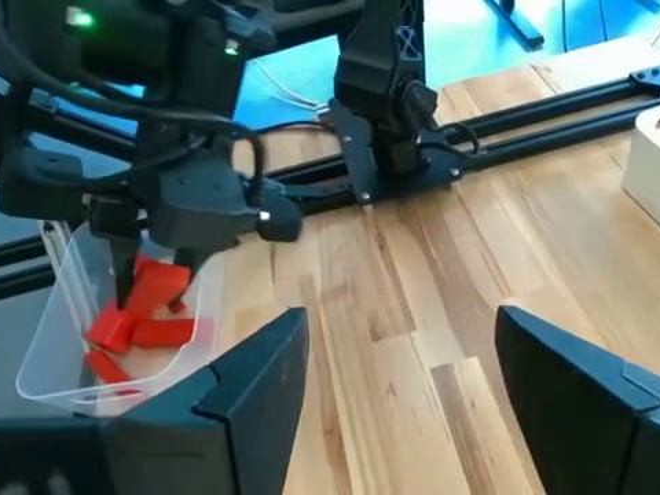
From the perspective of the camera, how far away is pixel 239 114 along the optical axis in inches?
27.38

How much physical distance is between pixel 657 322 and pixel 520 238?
0.146 m

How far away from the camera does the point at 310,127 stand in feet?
2.123

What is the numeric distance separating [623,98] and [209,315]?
0.567 metres

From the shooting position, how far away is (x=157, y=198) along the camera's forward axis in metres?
0.256

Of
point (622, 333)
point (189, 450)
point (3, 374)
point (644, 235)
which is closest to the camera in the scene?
point (189, 450)

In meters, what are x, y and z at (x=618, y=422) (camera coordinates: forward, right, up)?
(0.059, 0.041, -0.025)

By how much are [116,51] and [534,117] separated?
0.488m

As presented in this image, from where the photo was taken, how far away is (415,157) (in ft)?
1.660

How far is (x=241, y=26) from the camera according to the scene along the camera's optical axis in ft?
0.935

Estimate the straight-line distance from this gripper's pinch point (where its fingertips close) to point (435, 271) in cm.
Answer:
35.9

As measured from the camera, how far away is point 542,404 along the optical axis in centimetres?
8.0

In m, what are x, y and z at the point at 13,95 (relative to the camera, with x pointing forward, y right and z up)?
(0.382, -0.258, 0.124)

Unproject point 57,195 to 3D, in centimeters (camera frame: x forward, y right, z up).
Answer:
(27.9, -16.3, 3.1)

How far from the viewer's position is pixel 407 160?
50.5cm

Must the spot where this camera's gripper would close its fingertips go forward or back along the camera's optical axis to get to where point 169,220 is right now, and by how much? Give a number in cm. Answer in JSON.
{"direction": "forward", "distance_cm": 14.5}

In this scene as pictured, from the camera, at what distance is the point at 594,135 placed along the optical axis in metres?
0.520

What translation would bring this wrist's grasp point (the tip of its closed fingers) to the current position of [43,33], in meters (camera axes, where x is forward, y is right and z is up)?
(0.104, -0.149, 0.116)

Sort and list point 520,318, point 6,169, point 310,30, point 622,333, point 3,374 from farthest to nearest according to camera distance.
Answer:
1. point 3,374
2. point 310,30
3. point 622,333
4. point 6,169
5. point 520,318

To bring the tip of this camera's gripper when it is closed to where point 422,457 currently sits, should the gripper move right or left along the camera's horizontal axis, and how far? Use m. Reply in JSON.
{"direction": "right", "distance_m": 0.055}

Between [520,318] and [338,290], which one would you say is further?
[338,290]

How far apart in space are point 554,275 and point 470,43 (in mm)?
2166

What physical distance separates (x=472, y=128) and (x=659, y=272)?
0.267 metres

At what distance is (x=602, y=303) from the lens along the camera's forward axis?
0.395 metres

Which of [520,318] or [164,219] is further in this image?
[164,219]

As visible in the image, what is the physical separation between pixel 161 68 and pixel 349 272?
0.278 metres
